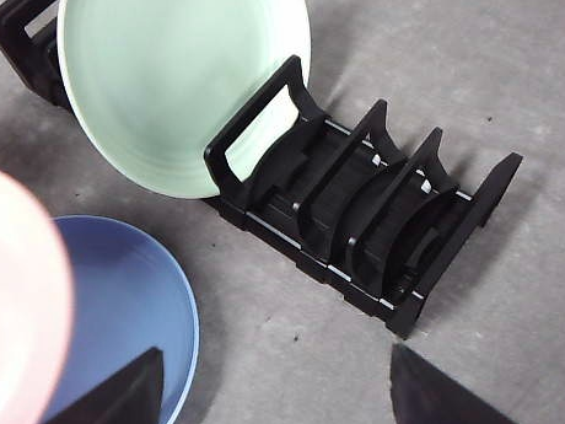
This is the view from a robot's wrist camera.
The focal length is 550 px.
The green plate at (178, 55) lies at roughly 40.0 cm from the camera.
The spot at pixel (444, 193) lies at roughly 38.8 cm from the camera.
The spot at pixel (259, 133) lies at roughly 44.6 cm from the camera.
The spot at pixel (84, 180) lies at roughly 45.8 cm from the camera.
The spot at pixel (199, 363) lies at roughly 37.9 cm from the camera.
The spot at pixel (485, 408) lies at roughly 9.0 cm from the camera.
